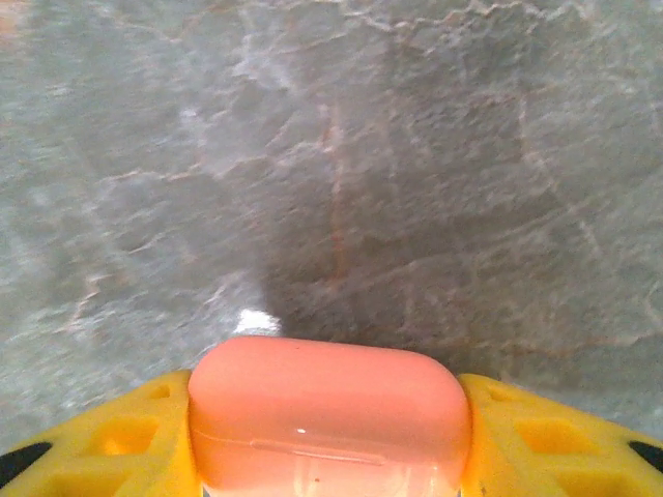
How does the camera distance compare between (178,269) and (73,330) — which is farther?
(73,330)

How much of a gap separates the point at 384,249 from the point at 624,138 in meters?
0.05

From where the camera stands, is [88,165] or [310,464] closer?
[310,464]

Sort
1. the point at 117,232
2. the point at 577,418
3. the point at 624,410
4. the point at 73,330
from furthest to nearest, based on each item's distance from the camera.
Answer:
the point at 73,330 > the point at 117,232 > the point at 624,410 > the point at 577,418

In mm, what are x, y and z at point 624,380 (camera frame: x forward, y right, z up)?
(90, 65, -30)

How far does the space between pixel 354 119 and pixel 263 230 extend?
35 millimetres

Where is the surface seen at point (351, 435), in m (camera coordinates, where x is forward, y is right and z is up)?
(0.069, 0.003, -0.033)

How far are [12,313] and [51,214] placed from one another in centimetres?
4.8

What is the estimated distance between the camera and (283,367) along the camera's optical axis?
7.5cm

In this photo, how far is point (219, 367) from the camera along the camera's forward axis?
0.249 feet

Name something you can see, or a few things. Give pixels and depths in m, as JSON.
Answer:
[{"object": "coral-pink charging case", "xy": [326, 409], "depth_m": 0.070}, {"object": "table", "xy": [414, 156], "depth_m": 0.084}]

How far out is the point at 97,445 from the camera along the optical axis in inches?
2.53

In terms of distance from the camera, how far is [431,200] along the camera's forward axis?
0.09m

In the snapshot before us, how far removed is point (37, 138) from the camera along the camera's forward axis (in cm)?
10.8

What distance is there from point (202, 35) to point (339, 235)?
0.05 metres

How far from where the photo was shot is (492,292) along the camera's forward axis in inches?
3.55

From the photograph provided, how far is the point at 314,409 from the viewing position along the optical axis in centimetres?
7.0

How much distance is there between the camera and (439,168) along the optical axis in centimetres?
8.3
